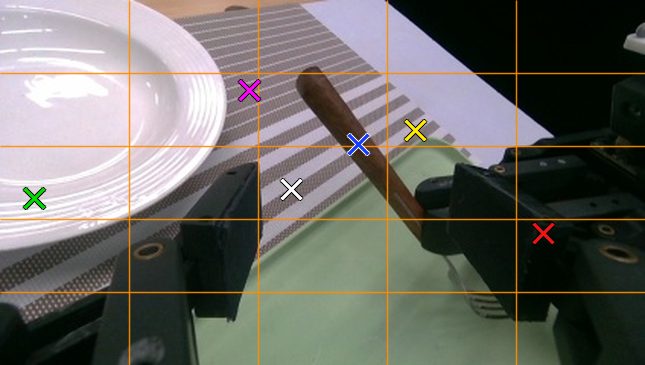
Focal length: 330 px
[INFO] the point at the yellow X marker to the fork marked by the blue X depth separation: 9.1 inches.
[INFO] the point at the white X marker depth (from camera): 9.9 inches.
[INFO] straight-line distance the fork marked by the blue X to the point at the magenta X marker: 8.1 inches.
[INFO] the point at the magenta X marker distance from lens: 11.7 inches.
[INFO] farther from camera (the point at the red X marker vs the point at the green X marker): The point at the green X marker.
